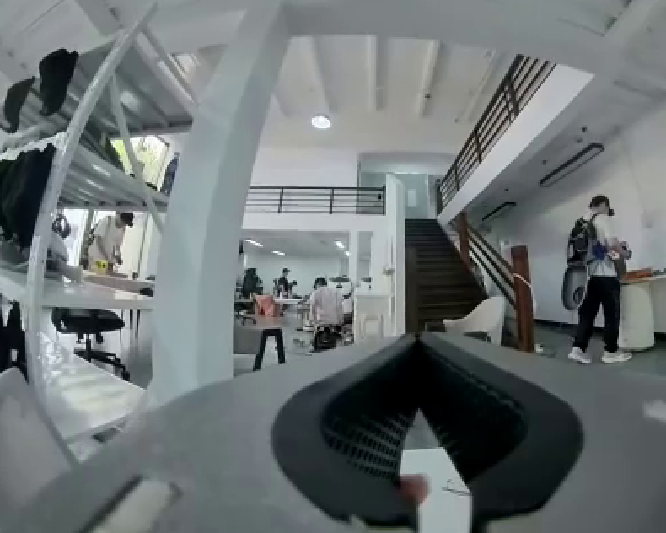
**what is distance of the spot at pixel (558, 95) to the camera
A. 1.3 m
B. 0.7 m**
A. 1.3 m

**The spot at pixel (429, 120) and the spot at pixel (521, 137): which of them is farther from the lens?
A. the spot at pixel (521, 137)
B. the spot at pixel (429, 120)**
B. the spot at pixel (429, 120)

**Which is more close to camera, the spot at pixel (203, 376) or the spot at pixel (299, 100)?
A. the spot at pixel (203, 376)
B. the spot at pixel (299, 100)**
A. the spot at pixel (203, 376)

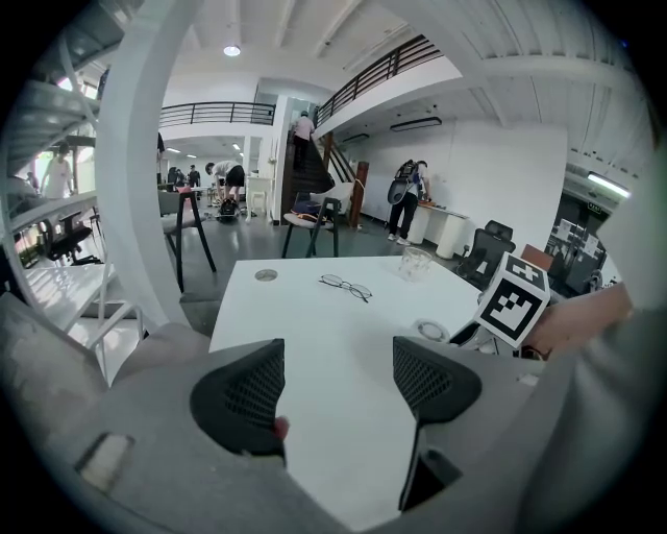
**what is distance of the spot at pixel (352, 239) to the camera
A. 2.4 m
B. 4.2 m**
A. 2.4 m

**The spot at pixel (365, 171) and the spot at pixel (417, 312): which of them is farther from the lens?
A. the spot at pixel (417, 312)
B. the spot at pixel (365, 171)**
B. the spot at pixel (365, 171)

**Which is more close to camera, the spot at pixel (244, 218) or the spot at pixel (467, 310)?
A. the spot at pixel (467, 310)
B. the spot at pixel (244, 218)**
A. the spot at pixel (467, 310)

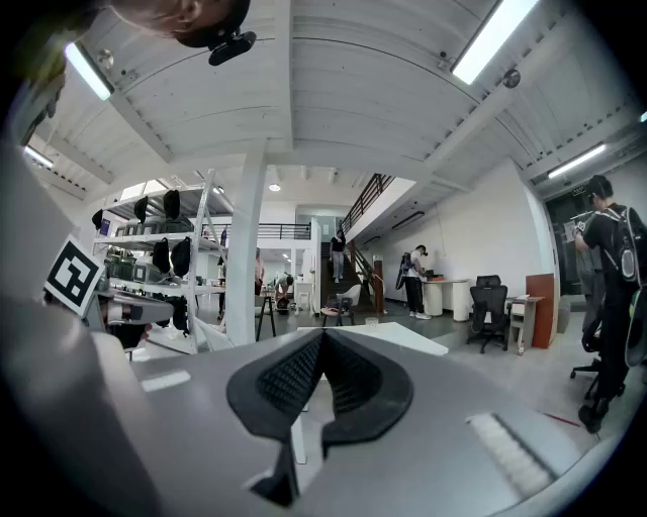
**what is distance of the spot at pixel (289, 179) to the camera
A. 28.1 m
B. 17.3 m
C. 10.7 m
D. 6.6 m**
D. 6.6 m

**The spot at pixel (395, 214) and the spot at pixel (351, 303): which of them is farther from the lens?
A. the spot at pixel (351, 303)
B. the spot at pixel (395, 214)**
B. the spot at pixel (395, 214)

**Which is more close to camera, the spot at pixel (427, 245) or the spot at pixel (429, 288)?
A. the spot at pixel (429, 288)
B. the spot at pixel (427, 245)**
A. the spot at pixel (429, 288)

